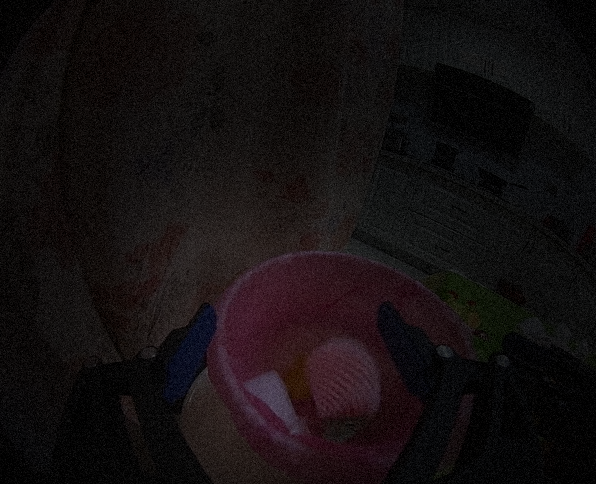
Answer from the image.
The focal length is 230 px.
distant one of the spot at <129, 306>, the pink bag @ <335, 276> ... the pink bag @ <335, 276>
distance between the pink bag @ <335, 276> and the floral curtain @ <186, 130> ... 234 mm
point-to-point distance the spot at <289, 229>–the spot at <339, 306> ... 138 mm
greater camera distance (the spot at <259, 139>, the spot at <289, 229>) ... the spot at <289, 229>
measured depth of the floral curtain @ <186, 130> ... 170 mm
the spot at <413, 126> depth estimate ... 1760 mm
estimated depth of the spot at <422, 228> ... 1544 mm
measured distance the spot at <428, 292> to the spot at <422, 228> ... 1544 mm
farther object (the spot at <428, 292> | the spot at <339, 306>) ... the spot at <339, 306>
